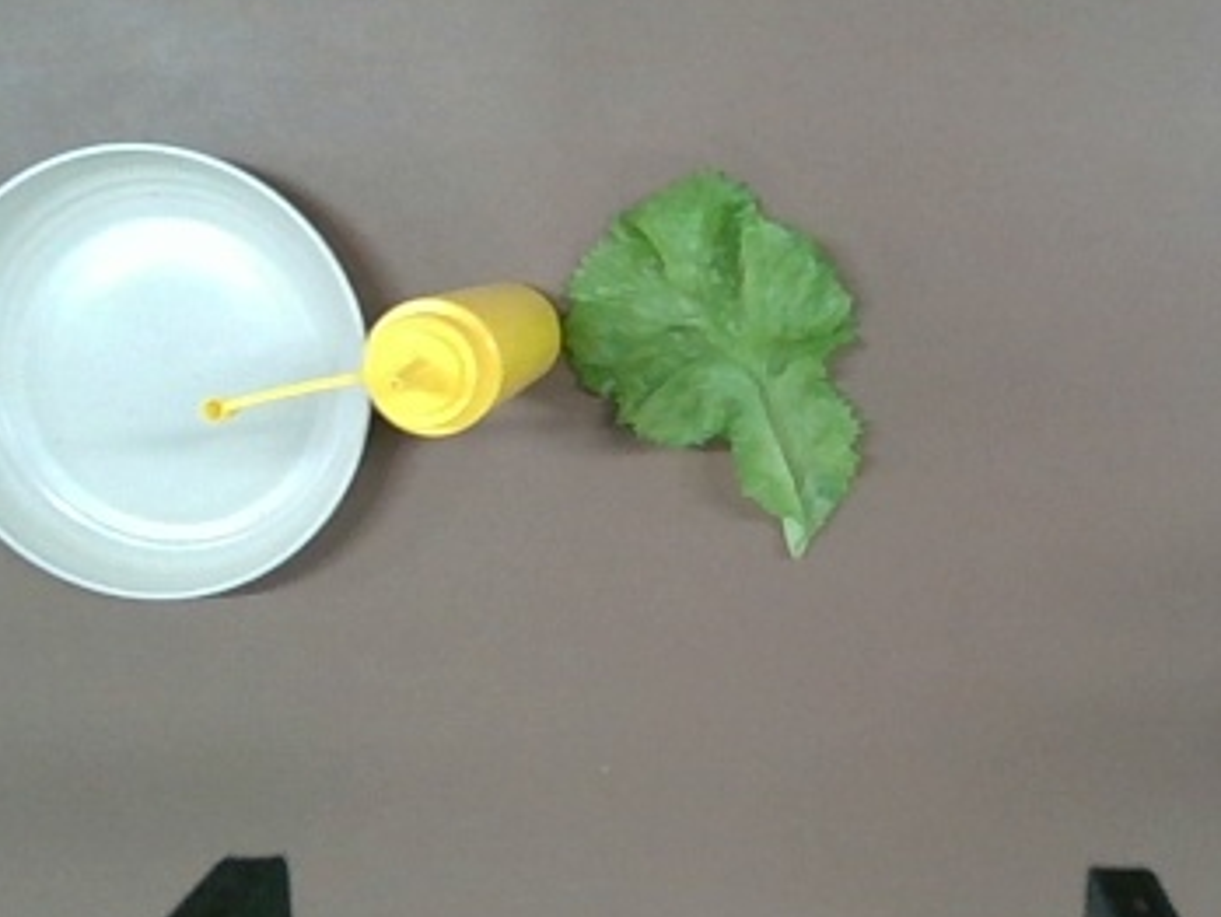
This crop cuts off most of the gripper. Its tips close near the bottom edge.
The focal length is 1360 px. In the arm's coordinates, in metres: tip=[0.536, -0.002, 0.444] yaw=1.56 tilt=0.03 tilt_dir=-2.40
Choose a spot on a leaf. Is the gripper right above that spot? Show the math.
Leaf: at (715, 313)
Where the gripper would land: (775, 448)
Gap right in the image ≈ -0.026 m
Gap up in the image ≈ 0.060 m
Image right, in the arm's axes = (cos(yaw), sin(yaw)) = (cos(1.56), sin(1.56)) = (0.011, 1.000)
Image up, in the arm's axes = (-sin(yaw), cos(yaw)) = (-1.000, 0.011)
Move = gap right * image right + gap up * image up = -0.026 * (0.011, 1.000) + 0.060 * (-1.000, 0.011) = (-0.060, -0.025) m
Target = tip + move = (0.536, -0.002) + (-0.060, -0.025) = (0.476, -0.027) m
Length of the move = sqrt((-0.060)^2 + (-0.025)^2) = 0.065 m
Lined up (within 0.02 m)? 0.065 >= 0.02, so no
